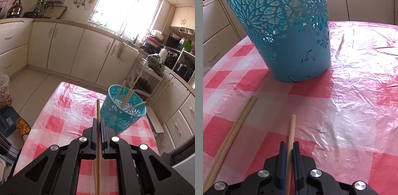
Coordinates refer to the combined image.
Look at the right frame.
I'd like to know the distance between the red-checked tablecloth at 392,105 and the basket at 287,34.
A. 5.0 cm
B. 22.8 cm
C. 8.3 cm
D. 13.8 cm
D
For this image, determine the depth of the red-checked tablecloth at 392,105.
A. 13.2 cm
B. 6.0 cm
A
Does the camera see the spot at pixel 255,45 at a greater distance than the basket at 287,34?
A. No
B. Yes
B
